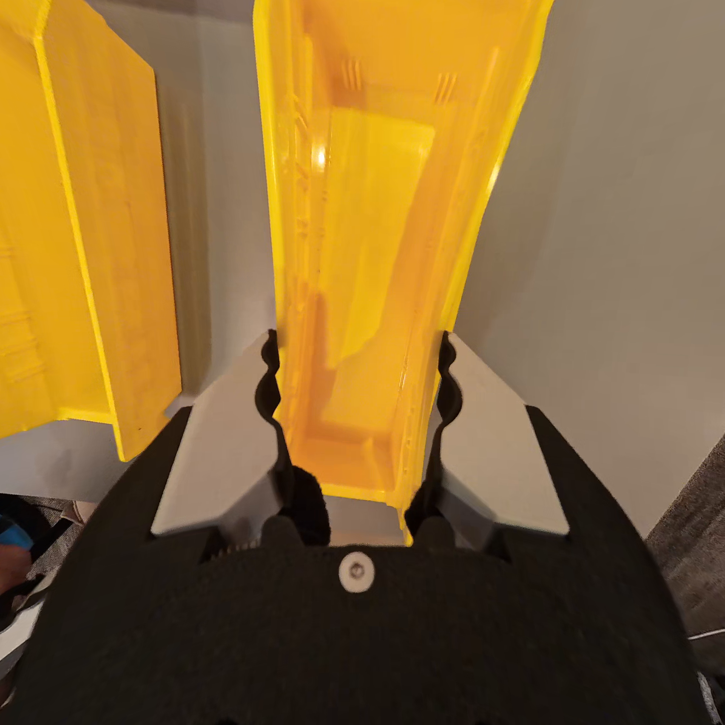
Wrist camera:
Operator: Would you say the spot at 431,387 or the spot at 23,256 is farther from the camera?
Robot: Of the spot at 431,387 and the spot at 23,256, the camera is farther from the spot at 23,256.
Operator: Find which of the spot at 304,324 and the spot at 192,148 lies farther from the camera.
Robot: Between the spot at 304,324 and the spot at 192,148, the greater distance from the camera belongs to the spot at 192,148.
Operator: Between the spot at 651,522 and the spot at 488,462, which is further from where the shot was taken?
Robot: Measured from the camera, the farther of the spot at 488,462 and the spot at 651,522 is the spot at 651,522.
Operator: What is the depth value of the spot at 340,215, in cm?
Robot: The camera is separated from the spot at 340,215 by 21.4 centimetres.
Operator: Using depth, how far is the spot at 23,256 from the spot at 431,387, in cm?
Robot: The direct distance between the spot at 23,256 and the spot at 431,387 works out to 30.7 centimetres.
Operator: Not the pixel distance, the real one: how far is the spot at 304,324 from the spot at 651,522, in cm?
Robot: The distance separating the spot at 304,324 and the spot at 651,522 is roughly 50.1 centimetres.
